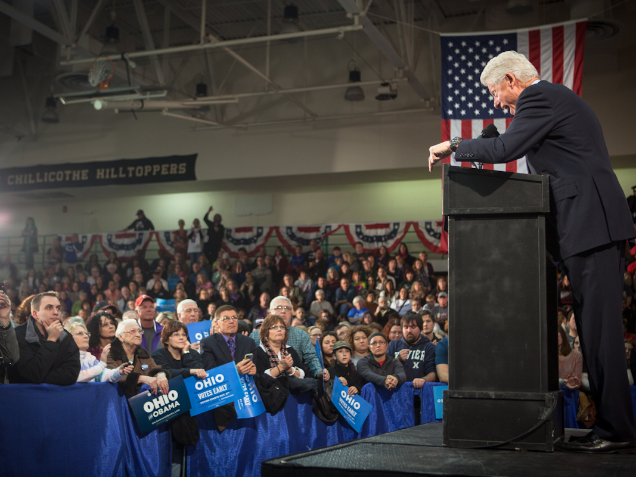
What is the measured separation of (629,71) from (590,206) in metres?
13.6

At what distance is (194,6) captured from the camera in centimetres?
1467

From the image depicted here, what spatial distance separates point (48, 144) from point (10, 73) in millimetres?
4532

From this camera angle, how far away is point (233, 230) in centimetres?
1596

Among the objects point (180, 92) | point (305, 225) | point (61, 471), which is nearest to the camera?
point (61, 471)

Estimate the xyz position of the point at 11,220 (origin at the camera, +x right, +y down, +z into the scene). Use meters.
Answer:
(-10.18, -0.60, 20.68)

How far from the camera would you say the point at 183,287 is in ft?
41.8

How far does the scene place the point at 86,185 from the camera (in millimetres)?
17529

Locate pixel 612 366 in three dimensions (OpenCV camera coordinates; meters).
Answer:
(1.04, 0.45, 2.23)

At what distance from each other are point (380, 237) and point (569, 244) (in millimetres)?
12497

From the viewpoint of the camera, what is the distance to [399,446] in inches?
90.1

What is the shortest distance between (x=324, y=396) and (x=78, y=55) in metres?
9.29

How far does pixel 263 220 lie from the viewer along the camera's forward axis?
714 inches

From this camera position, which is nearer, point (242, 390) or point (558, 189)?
point (558, 189)

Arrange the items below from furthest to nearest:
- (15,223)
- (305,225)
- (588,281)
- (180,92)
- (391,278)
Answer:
(15,223), (305,225), (180,92), (391,278), (588,281)

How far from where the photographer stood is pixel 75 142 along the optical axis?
18.4 m

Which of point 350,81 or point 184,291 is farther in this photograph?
point 350,81

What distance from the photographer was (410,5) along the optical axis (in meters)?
12.4

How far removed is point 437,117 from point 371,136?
173 centimetres

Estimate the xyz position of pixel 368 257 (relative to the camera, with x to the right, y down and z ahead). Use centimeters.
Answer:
(104, 38, 1283)

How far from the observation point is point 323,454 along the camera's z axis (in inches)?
84.9

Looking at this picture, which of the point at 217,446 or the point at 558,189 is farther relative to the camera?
the point at 217,446

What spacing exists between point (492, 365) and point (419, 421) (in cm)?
397
